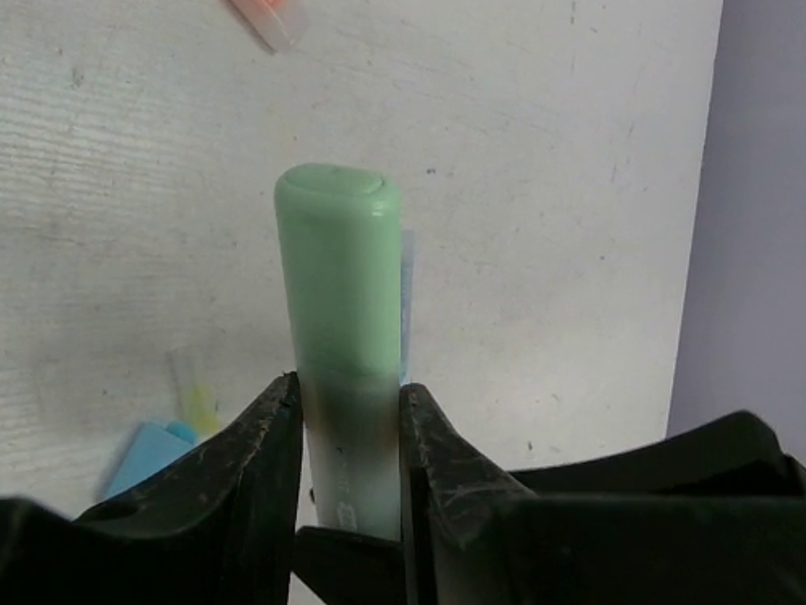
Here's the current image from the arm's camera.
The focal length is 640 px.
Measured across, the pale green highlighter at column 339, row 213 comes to 22 mm.
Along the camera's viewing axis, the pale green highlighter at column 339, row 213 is 113 mm out.
